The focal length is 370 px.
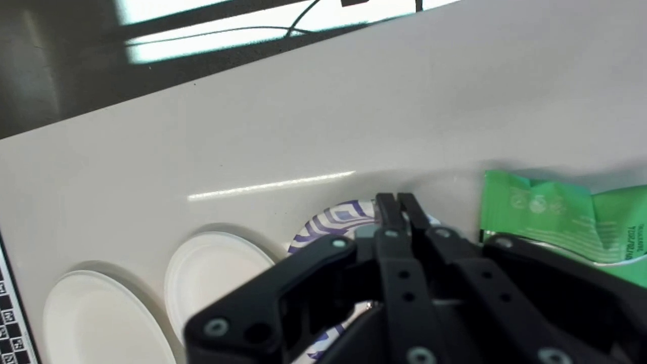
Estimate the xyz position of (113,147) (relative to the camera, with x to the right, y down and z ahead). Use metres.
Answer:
(-0.220, -0.037, 0.385)

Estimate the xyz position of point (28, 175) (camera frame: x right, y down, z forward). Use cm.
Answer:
(-36.3, -1.0, 45.3)

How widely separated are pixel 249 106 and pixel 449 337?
264 mm

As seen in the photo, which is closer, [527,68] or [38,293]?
[527,68]

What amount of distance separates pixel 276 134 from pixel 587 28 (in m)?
0.216

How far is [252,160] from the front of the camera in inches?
12.55

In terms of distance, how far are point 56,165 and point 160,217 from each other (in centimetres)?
16.2

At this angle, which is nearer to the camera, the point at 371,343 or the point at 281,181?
the point at 371,343

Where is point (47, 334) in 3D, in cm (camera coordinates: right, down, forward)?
(-35.2, 19.1, 46.8)

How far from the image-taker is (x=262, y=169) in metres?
0.316

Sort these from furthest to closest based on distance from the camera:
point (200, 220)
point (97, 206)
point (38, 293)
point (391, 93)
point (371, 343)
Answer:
point (38, 293)
point (97, 206)
point (200, 220)
point (391, 93)
point (371, 343)

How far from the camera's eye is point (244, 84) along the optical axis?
0.310 m

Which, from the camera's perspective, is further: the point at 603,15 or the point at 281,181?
the point at 281,181

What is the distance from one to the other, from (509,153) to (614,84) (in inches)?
2.54

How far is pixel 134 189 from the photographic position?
1.257 ft

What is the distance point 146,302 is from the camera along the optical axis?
0.403 metres

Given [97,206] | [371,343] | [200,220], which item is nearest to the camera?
[371,343]

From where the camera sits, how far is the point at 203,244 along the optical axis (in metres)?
0.346

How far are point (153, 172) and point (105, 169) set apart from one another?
6.8cm

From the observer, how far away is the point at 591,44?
0.210 m

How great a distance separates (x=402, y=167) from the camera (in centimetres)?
26.7

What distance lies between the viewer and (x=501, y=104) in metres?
0.234

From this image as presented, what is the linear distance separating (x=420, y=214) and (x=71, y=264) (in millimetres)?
466
